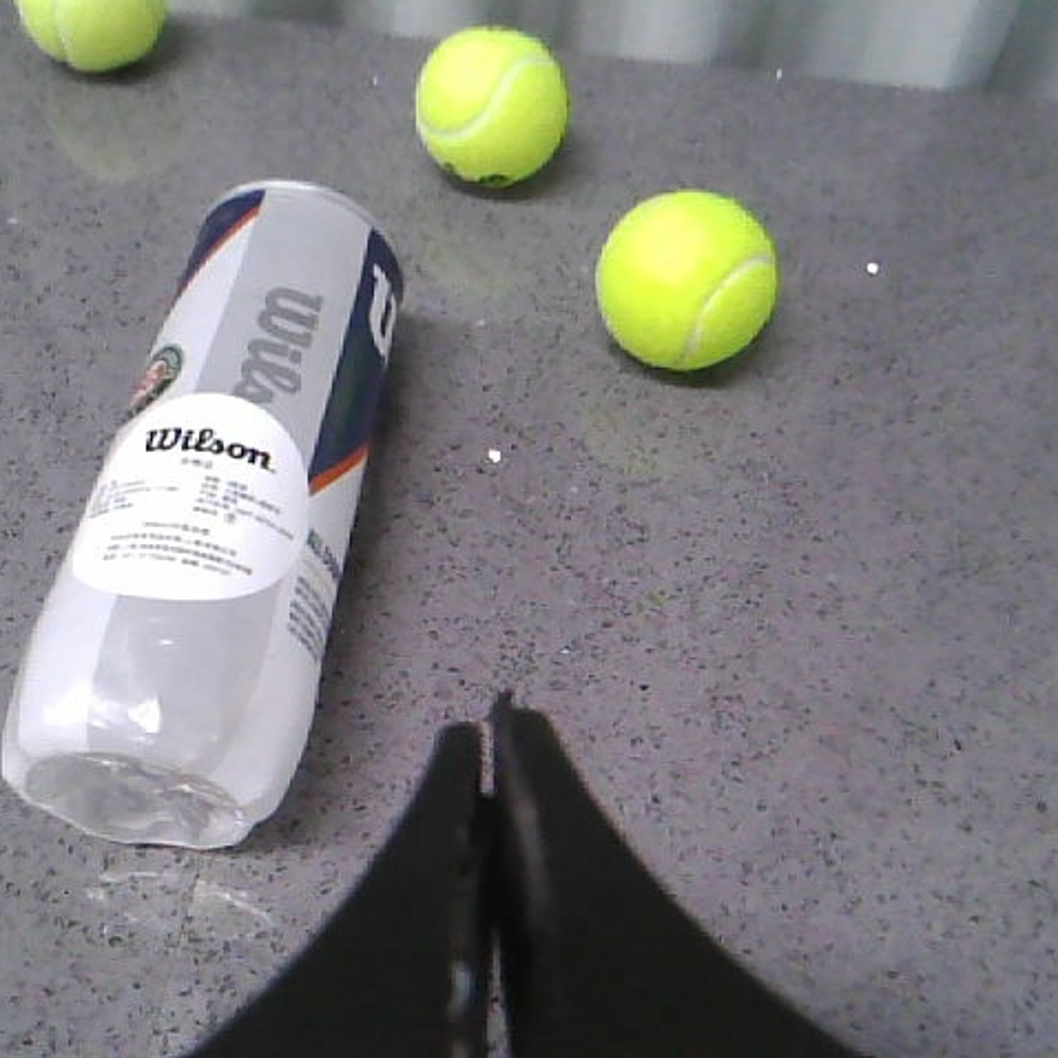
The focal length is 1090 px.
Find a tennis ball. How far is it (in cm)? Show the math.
Position in the image: (490, 96)
Endpoints: (417, 107), (567, 107)
Size in pixels = 567 − 417 = 150 px
Real size ≈ 6.5 cm
Depth = focal length × real size ÷ size in pixels = 1090 × 6.5 ÷ 150 = 47.2 cm
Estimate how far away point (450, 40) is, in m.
0.473
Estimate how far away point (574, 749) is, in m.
0.327
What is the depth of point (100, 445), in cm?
39.0
